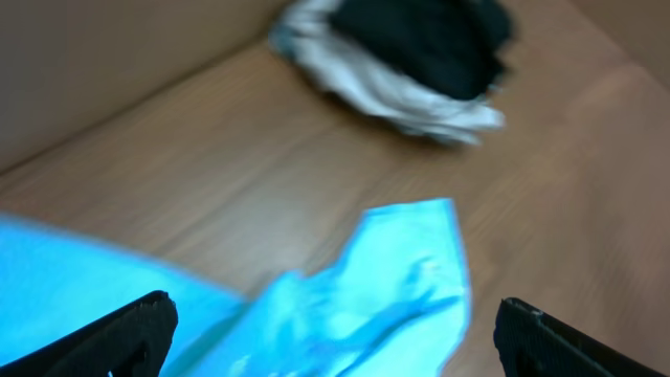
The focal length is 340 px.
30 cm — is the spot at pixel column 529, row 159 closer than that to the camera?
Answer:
no
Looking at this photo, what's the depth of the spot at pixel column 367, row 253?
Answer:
about 40.7 cm
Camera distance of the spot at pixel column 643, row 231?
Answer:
about 51.3 cm
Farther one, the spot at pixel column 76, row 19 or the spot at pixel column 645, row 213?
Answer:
the spot at pixel column 645, row 213
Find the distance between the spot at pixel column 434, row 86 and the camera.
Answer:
about 35.9 cm
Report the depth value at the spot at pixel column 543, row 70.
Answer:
about 58.4 cm
